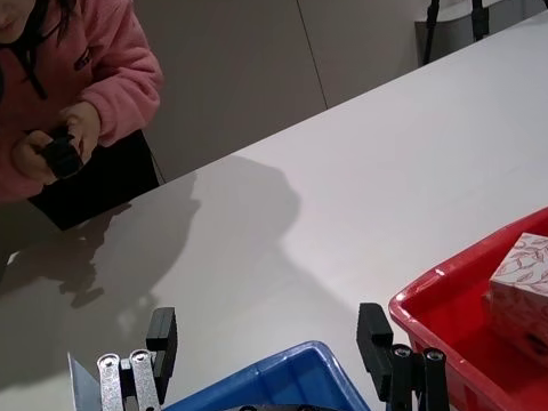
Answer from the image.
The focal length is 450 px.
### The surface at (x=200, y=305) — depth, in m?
0.526 meters

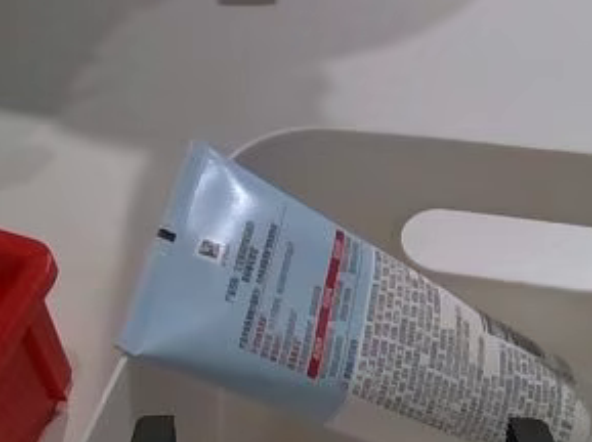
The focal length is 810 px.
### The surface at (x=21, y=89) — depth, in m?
0.525 meters

